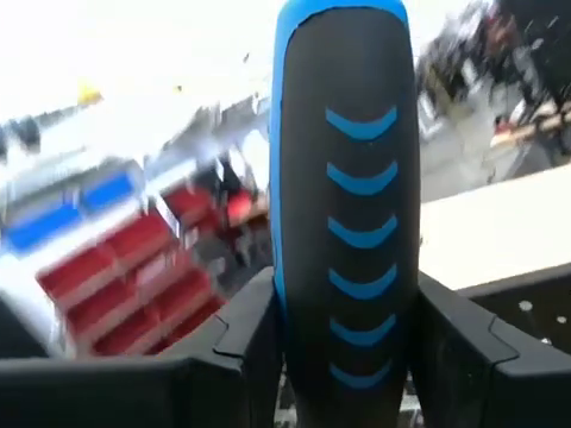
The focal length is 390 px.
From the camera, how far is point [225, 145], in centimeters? About 441.5 cm
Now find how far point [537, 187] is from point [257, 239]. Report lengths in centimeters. About 328.6 cm
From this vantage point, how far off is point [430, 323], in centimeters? About 7.9 cm
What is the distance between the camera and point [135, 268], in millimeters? About 3589 mm
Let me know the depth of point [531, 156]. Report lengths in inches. About 83.2 in
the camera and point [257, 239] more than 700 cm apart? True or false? False
